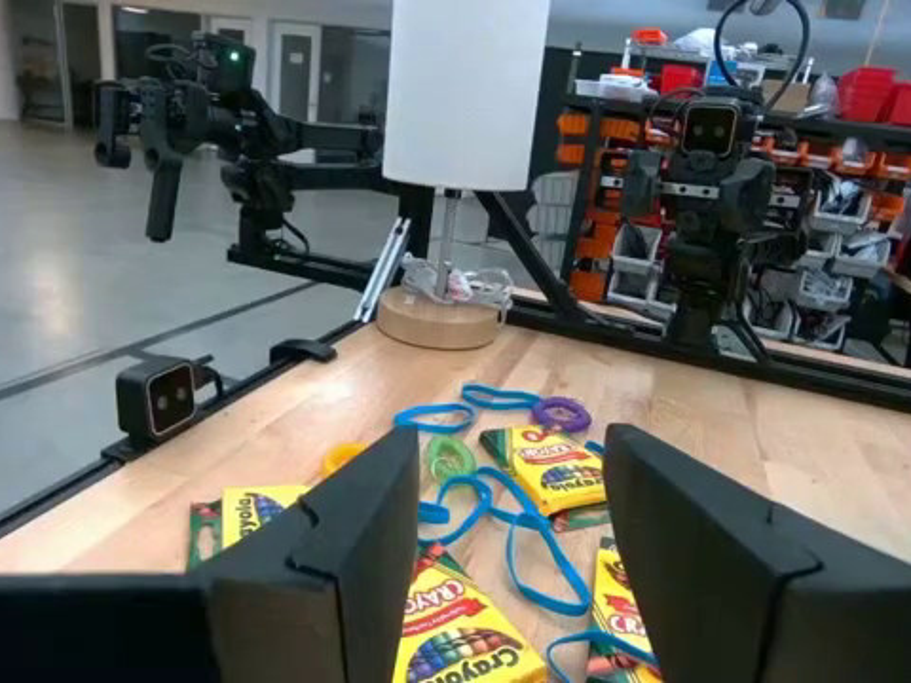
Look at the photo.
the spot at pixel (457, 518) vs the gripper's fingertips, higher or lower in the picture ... Lower.
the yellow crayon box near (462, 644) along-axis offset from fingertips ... 0.121 meters.
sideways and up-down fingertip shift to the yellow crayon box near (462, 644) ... Left by 0.006 meters, down by 0.175 meters.
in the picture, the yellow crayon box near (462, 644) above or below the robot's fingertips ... Below.
